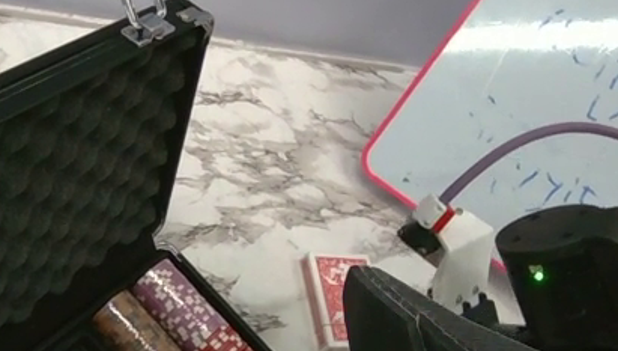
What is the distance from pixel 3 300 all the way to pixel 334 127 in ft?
1.42

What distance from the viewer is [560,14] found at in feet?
2.20

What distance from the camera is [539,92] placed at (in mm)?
678

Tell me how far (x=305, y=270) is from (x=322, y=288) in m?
0.03

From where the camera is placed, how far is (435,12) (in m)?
0.81

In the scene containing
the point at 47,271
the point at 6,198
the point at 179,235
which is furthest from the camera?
the point at 179,235

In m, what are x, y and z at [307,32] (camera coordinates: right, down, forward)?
(-0.005, -0.165, 0.775)

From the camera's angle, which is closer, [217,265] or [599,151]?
[217,265]

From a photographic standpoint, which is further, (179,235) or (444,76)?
(444,76)

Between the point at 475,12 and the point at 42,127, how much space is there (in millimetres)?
480

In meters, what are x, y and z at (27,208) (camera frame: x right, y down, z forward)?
(-0.159, 0.019, 0.348)

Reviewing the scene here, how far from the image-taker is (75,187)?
1.251 feet

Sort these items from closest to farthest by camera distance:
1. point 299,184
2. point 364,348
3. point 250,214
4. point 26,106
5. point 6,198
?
point 364,348 → point 26,106 → point 6,198 → point 250,214 → point 299,184

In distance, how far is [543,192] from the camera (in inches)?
26.91

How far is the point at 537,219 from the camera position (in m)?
0.40

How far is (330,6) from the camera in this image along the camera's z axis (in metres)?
0.75

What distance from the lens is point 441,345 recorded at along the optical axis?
0.331 feet

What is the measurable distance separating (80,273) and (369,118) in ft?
1.37

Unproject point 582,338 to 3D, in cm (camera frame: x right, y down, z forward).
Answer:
(14.1, 8.6, 36.9)

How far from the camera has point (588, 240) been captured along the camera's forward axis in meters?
0.35

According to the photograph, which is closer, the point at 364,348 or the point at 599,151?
the point at 364,348

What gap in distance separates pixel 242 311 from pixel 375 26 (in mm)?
401

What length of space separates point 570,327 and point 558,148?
1.124 ft
